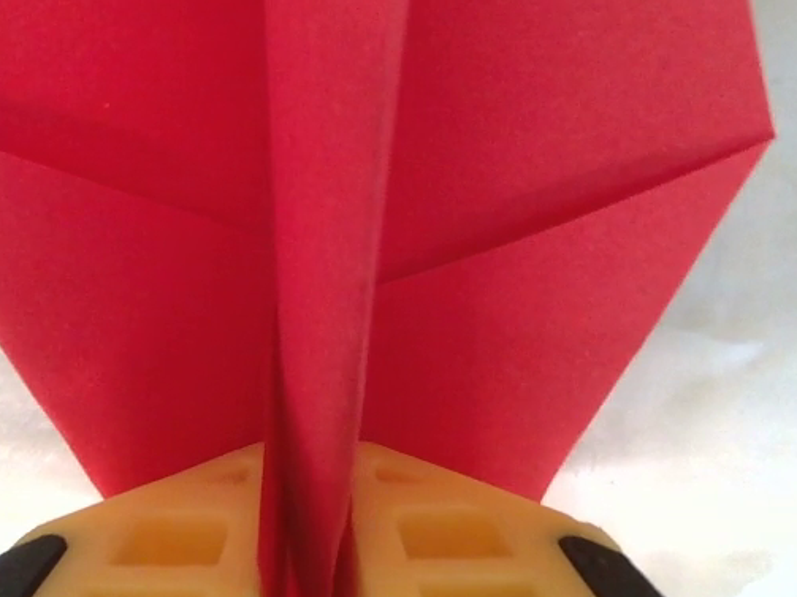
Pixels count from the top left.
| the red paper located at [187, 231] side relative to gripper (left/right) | Left |
